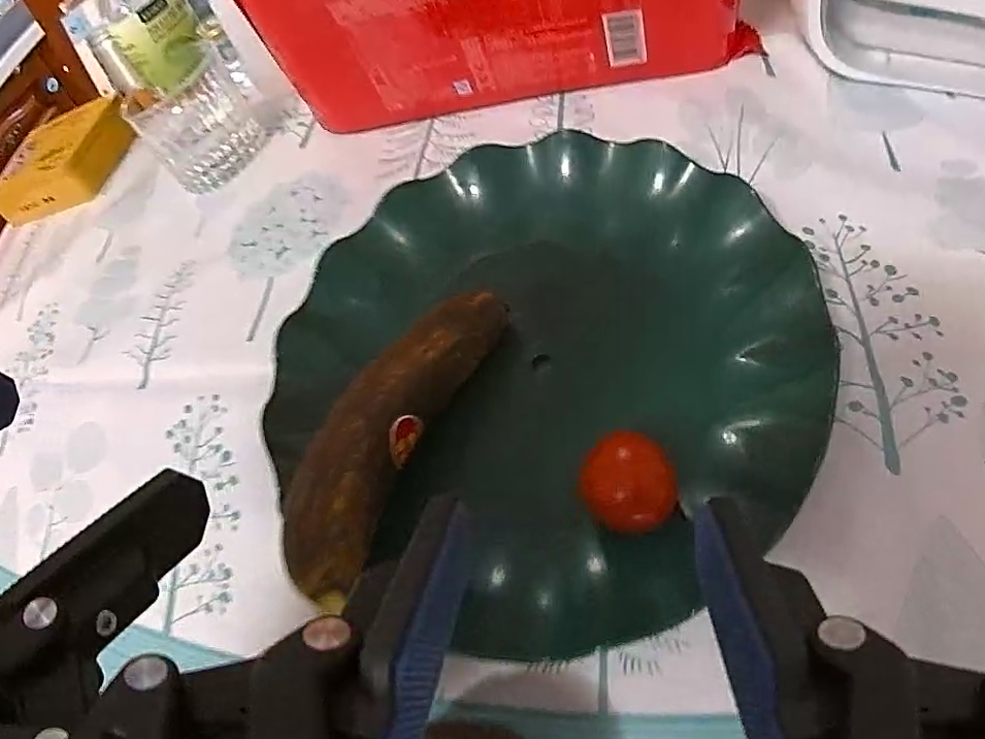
camera to the yellow box at column 65, row 161 distance pls
Use cm.

roughly 39.6 centimeters

camera to the cherry tomato at column 627, row 478 distance pls
Use cm.

roughly 21.2 centimeters

camera to the brown banana at column 374, row 422 distance pls
Use cm.

roughly 22.6 centimeters

What's the grasp width for the cherry tomato at column 627, row 478 in cm?

roughly 3.4 centimeters

how far away is the yellow box at column 65, row 161 from the cherry tomato at column 627, row 478
Use cm.

roughly 54.3 centimeters

